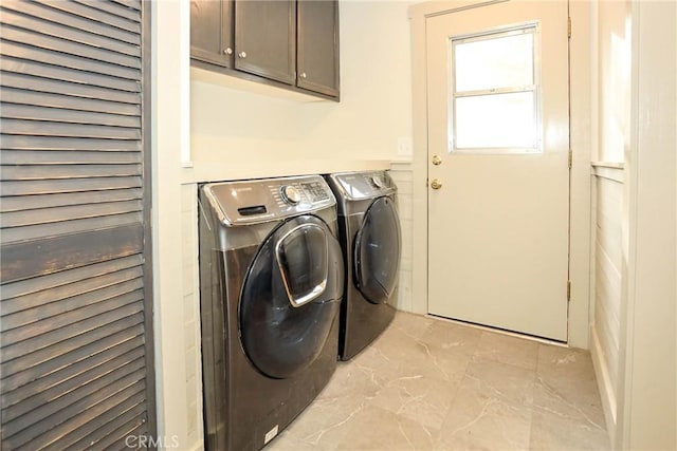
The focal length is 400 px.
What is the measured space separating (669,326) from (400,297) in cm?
166

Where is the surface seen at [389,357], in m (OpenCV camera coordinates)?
(0.25, 0.65, 1.99)

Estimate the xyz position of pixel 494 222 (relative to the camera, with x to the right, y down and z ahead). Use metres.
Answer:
(0.88, -0.02, 2.29)

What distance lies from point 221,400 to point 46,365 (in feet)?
1.67

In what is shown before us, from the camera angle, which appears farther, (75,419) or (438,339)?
(438,339)

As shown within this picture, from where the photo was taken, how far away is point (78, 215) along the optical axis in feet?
2.88

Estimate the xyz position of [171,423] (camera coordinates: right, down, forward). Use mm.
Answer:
(-462, 549, 1121)

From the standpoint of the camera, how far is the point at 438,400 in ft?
5.32

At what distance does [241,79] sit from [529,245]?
1748mm

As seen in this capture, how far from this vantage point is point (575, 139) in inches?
79.9

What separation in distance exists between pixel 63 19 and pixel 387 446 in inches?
58.2

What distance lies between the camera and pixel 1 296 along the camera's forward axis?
2.49 feet

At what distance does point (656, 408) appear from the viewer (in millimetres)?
1054

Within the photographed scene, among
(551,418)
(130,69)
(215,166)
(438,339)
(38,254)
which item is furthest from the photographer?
(438,339)

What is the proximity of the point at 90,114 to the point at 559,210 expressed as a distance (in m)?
2.09

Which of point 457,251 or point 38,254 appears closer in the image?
point 38,254

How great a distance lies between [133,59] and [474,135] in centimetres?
185

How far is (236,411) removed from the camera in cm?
122

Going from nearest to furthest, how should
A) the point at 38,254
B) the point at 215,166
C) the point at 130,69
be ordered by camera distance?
the point at 38,254 < the point at 130,69 < the point at 215,166

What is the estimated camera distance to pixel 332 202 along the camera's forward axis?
1646 mm

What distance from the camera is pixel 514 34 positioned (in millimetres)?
2166

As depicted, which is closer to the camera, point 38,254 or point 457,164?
point 38,254

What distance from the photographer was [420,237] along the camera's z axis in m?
2.50
